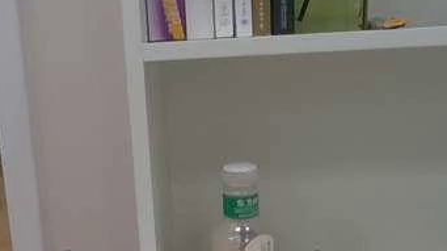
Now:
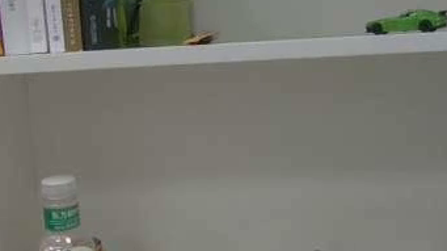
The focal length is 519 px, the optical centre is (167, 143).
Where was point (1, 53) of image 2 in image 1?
[183, 37]
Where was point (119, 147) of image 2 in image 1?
[257, 137]
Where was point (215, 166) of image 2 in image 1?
[354, 155]
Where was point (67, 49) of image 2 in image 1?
[255, 33]
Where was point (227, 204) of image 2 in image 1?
[364, 194]
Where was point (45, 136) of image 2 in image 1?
[180, 125]
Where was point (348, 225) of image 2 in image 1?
out of view
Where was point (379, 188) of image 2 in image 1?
out of view
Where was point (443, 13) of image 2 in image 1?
out of view
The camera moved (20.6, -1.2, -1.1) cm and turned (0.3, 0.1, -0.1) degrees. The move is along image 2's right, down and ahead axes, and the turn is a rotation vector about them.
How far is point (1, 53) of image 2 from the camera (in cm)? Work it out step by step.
Match in image 1: (183, 37)
Lens distortion: small
With the camera's turn undone = (183, 37) rotated by (-0.3, -0.1, 0.1) degrees = (182, 40)
Shift in x = 182 − 1 = 181 px
Pixels from centre = 182 − 167 = 15 px
Depth = (focal length × move right − pixels from centre × move ahead) ÷ shift = (519 × 20.6 − 15 × (-1.1)) ÷ 181 = (10691.4 − (-16.5)) ÷ 181 = 10707.9 ÷ 181 = 59.2 cm
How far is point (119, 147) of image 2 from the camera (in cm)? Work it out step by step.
Match in image 1: (257, 137)
Lens distortion: small
With the camera's turn undone = (257, 137) rotated by (-0.3, -0.1, 0.1) degrees = (256, 140)
Shift in x = 256 − 119 = 137 px
Pixels from centre = 256 − 167 = 89 px
Depth = (focal length × move right − pixels from centre × move ahead) ÷ shift = (519 × 20.6 − 89 × (-1.1)) ÷ 137 = (10691.4 − (-97.9)) ÷ 137 = 10789.3 ÷ 137 = 78.8 cm
